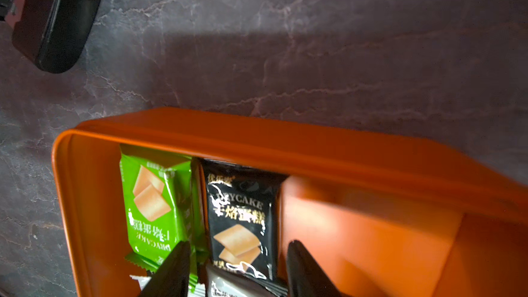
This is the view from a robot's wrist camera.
The distance separating the black foil cookie packet at x=240, y=209 from the fingertips is 0.9in.
